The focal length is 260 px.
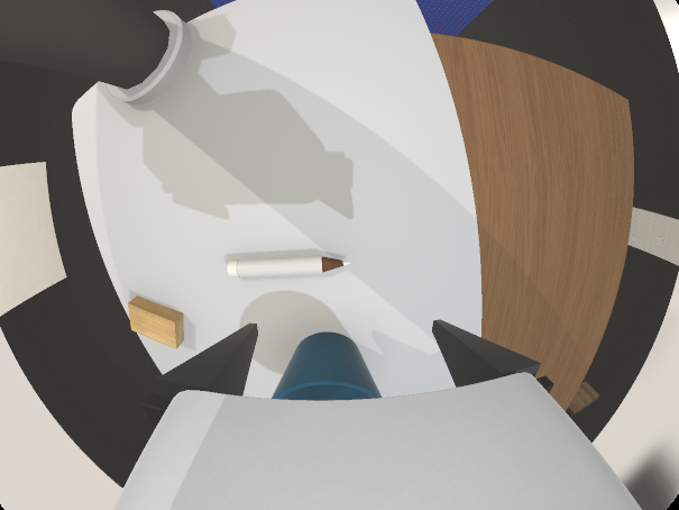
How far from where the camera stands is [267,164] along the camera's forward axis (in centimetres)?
18.0

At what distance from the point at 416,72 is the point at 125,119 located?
25.5 cm

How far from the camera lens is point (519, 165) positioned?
18.6cm

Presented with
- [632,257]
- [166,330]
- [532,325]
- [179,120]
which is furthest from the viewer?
[632,257]

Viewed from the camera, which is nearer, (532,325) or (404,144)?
(404,144)

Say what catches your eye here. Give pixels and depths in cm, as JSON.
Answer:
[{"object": "block", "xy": [156, 321], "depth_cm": 19.8}, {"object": "cup", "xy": [327, 367], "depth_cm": 16.5}, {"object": "marker", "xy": [282, 266], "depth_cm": 19.0}]

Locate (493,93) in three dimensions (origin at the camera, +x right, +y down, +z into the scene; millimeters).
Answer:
(132, -136, 167)

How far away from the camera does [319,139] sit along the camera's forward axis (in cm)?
17.7

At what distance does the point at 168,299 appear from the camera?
0.691 feet

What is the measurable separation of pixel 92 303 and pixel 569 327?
1.981m

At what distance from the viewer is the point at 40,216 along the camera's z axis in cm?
79.3

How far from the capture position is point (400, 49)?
0.511 feet

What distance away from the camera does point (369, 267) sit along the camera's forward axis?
20.8 centimetres

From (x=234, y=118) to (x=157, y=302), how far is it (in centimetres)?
18.5

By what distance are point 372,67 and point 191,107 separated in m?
0.144

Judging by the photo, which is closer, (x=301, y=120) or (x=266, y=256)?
(x=301, y=120)

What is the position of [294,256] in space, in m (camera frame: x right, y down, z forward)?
(-0.034, 0.001, 0.196)

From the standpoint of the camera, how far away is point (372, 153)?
181 millimetres
